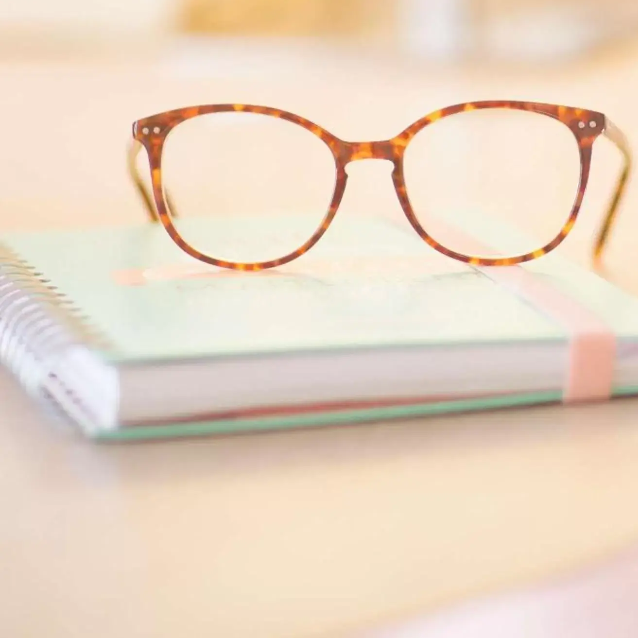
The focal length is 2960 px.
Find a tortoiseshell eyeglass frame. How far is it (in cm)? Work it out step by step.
Pixel: (389, 151)
Edge pixels: (127, 164), (630, 169)
Apparent size = √((630 − 127)² + (169 − 164)²) = 503 px
True size ≈ 13.9 cm
Distance from the camera = focal length × true size ÷ apparent size = 2960 × 13.9 ÷ 503 = 81.8 cm
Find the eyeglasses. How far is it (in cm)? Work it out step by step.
Pixel: (430, 162)
Edge pixels: (133, 179), (627, 175)
Apparent size = √((627 − 133)² + (179 − 175)²) = 494 px
True size ≈ 16.1 cm
Distance from the camera = focal length × true size ÷ apparent size = 2960 × 16.1 ÷ 494 = 96.5 cm
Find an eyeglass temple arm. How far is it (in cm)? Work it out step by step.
Pixel: (618, 189)
Edge pixels: (599, 258), (621, 131)
Apparent size = √((621 − 599)² + (258 − 131)²) = 129 px
True size ≈ 3.7 cm
Distance from the camera = focal length × true size ÷ apparent size = 2960 × 3.7 ÷ 129 = 84.9 cm
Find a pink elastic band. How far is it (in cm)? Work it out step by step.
Pixel: (579, 332)
Edge pixels: (519, 267), (611, 396)
Apparent size = √((611 − 519)² + (396 − 267)²) = 158 px
True size ≈ 4.0 cm
Distance from the camera = focal length × true size ÷ apparent size = 2960 × 4.0 ÷ 158 = 74.9 cm
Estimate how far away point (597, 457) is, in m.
0.720
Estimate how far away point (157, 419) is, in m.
0.720
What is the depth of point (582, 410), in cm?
74.9
